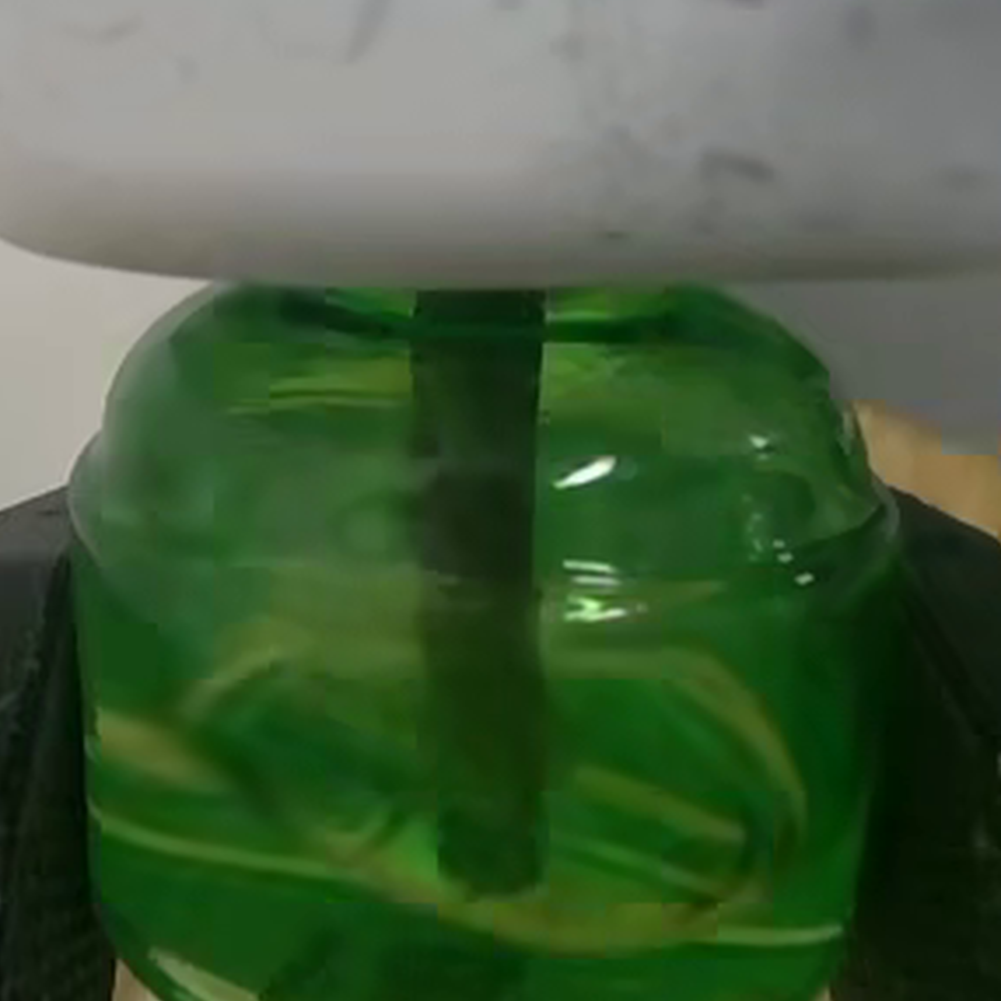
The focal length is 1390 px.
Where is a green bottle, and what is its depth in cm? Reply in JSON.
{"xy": [362, 757], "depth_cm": 6.2}
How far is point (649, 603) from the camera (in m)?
0.06
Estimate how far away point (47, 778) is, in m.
0.07
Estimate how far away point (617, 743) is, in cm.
6.2
